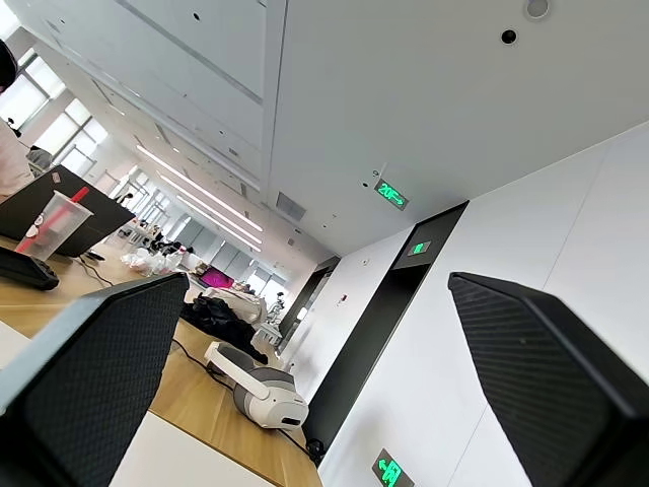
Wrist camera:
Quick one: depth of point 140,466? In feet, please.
1.1 feet
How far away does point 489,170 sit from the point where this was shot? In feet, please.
6.9 feet
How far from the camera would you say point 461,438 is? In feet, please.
4.1 feet
